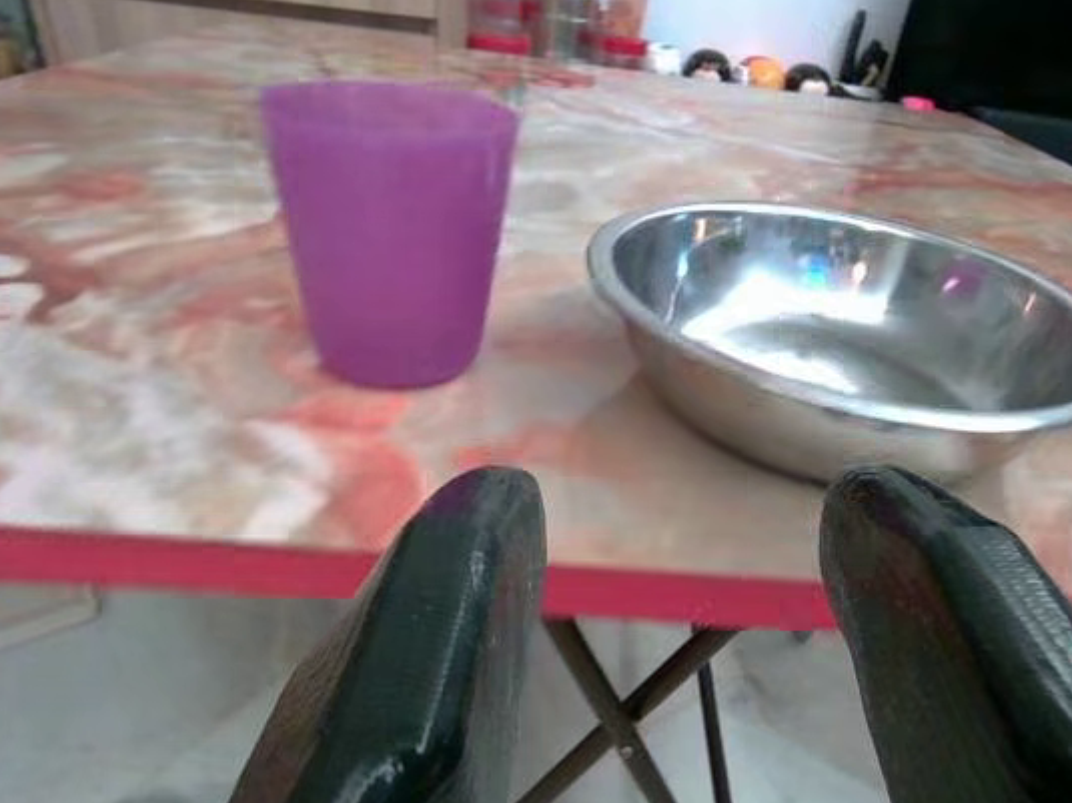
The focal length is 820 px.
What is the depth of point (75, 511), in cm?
19.7
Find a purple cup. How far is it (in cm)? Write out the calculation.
Pixel: (375, 277)
Edges: (289, 235), (499, 235)
Apparent span = 499 − 289 = 210 px
True span ≈ 6.2 cm
Depth = focal length × true span ÷ apparent span = 820 × 6.2 ÷ 210 = 24.2 cm
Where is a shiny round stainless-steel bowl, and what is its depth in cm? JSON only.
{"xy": [826, 339], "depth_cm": 31.1}
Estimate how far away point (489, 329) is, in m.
0.305
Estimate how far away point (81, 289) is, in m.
0.298
